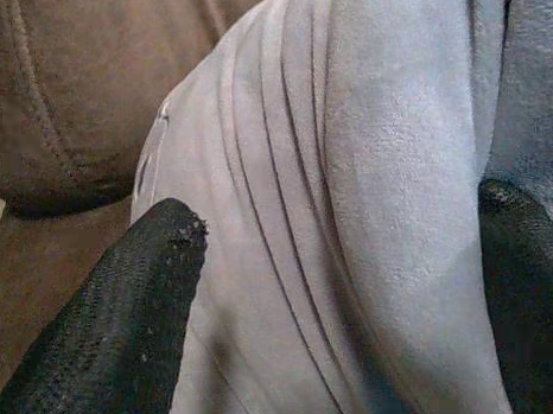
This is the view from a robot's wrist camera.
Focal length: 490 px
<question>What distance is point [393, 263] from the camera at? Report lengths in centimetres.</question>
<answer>The camera is 7.9 cm from point [393, 263].</answer>
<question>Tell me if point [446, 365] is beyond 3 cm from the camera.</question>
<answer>Yes</answer>
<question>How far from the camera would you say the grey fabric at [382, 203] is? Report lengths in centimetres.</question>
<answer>Around 8.0 cm.</answer>
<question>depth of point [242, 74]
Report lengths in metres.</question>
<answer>About 0.146 m from the camera.</answer>
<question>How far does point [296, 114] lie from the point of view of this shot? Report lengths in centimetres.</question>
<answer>It's about 11.2 cm away.</answer>
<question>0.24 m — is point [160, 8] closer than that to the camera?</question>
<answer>No</answer>
